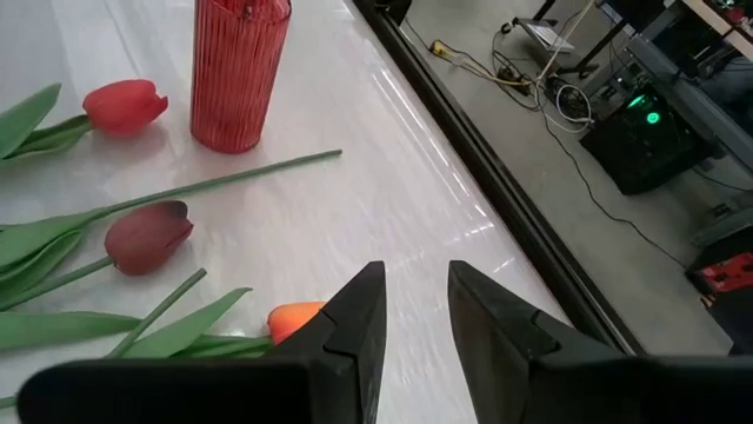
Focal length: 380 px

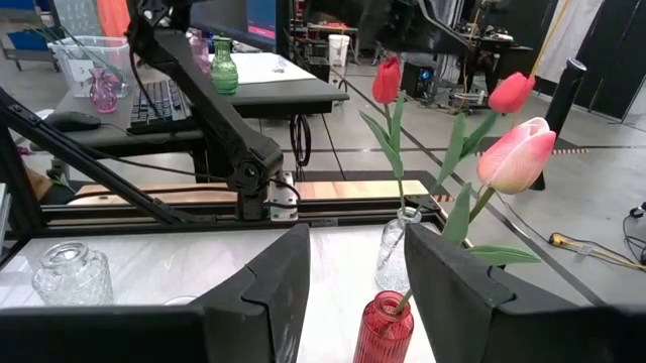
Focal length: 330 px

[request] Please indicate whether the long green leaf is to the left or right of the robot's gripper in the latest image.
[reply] right
